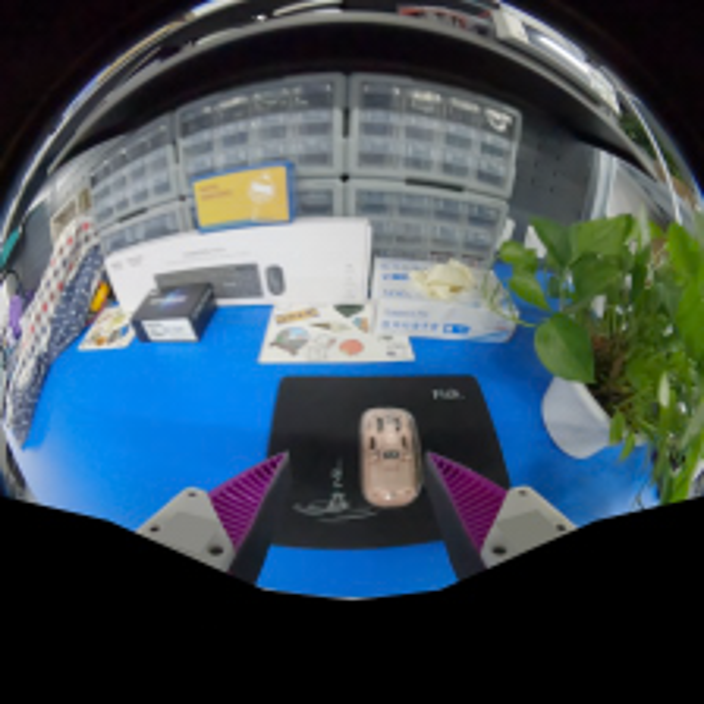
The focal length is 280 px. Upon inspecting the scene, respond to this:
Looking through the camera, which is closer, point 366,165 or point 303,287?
point 366,165

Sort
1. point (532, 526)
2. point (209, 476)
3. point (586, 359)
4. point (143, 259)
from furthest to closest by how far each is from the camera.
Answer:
point (143, 259) > point (209, 476) > point (586, 359) > point (532, 526)

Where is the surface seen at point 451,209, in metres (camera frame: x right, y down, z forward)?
(0.165, -0.238, 0.397)

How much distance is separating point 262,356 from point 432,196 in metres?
0.363

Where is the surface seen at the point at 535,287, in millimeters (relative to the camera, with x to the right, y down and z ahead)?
(165, -57, 202)

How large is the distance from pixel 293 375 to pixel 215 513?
0.269m

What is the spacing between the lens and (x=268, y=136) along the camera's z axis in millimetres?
309

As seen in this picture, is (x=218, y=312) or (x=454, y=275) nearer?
(x=454, y=275)

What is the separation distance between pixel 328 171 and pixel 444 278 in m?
0.239

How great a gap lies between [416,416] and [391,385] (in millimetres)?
53

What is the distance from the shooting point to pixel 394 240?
44.5cm

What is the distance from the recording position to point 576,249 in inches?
7.69

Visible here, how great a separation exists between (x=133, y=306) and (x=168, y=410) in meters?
0.315

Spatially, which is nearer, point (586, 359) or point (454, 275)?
point (586, 359)

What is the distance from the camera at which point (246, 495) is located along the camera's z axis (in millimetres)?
102

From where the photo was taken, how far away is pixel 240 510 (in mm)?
90

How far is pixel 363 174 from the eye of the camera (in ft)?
1.176

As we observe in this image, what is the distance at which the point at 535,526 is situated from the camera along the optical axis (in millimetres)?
62

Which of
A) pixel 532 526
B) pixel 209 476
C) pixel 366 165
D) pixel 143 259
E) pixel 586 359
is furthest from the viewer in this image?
pixel 143 259

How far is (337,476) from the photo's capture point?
0.833 ft

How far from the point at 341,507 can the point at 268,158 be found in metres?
0.477

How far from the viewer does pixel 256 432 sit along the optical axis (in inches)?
11.38

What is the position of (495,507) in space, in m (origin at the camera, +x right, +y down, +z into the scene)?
(0.056, 0.062, 0.084)
